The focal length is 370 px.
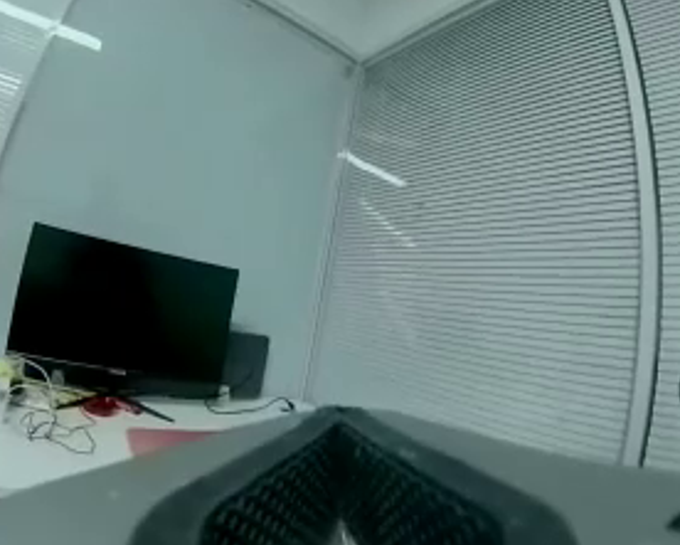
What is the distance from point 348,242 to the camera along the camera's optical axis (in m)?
1.524

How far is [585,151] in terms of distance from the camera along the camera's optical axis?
0.862 m

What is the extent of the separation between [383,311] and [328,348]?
0.313 m

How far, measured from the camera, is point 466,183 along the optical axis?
114.4cm

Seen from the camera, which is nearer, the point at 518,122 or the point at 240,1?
the point at 518,122

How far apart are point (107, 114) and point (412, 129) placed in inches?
44.00

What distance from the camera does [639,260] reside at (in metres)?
0.731

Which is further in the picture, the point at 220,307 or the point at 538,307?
the point at 220,307

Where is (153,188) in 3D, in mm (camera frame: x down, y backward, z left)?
(-276, -1154, 634)

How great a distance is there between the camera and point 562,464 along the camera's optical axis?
0.230 ft

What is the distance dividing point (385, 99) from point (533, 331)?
1.140 meters

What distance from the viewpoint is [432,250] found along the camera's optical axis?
47.34 inches

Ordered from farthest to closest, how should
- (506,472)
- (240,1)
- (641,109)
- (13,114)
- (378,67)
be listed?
(378,67) → (240,1) → (13,114) → (641,109) → (506,472)

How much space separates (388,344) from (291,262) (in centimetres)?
52.0

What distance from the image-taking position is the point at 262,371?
137.4 centimetres

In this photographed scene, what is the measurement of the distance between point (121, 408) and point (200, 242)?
23.86 inches

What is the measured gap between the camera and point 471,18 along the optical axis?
120.4 cm

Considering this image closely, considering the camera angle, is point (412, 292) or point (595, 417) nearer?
point (595, 417)

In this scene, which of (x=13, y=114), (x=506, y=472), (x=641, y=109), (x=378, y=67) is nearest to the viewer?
(x=506, y=472)

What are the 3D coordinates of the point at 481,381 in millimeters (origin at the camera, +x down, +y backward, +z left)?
(306, -994, -391)

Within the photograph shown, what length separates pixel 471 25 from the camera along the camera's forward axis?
120.3 cm

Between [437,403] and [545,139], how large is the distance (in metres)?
0.835

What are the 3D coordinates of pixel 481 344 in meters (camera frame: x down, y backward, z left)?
(0.206, -1.016, -0.397)
